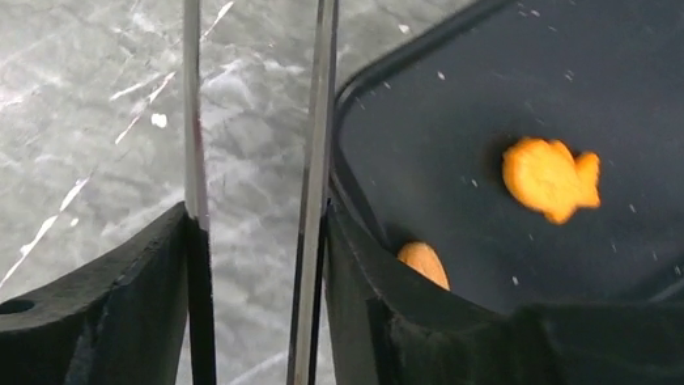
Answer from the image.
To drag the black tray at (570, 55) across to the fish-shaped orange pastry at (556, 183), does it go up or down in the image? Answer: down
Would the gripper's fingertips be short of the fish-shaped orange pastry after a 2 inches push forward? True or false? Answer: true
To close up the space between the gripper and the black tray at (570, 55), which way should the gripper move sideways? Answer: right
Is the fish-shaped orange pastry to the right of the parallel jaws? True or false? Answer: true
